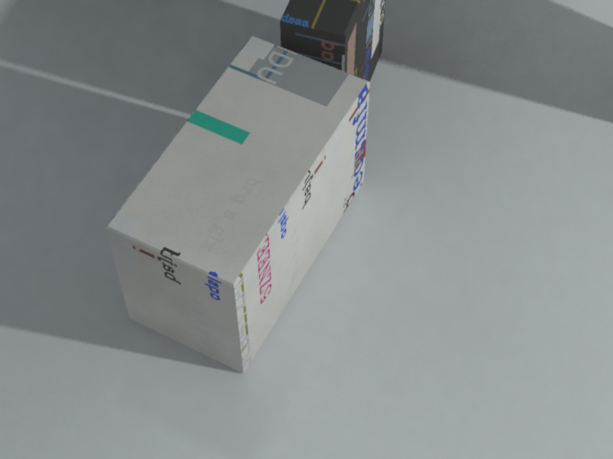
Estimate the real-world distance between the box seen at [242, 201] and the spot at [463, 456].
145 mm
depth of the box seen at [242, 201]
467 mm
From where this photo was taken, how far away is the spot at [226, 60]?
613 mm
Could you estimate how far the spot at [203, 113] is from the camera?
493 mm
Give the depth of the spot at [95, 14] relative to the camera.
632 mm
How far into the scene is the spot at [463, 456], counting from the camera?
485 mm
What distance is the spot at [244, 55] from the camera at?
512 mm
